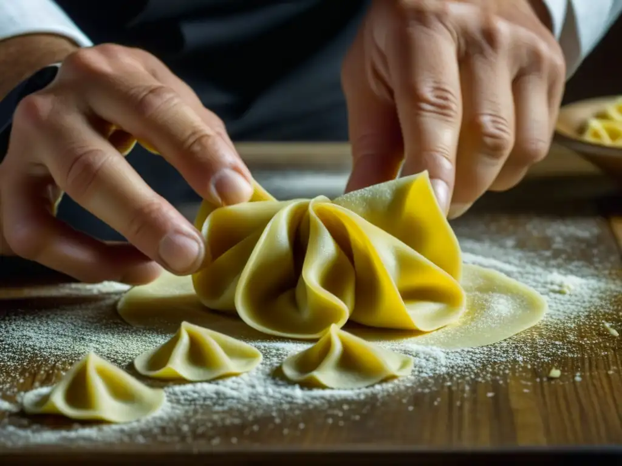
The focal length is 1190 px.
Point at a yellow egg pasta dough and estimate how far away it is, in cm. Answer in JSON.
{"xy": [338, 275], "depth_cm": 45.8}
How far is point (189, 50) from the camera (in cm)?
64.2
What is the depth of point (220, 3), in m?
0.63
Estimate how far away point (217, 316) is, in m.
0.47
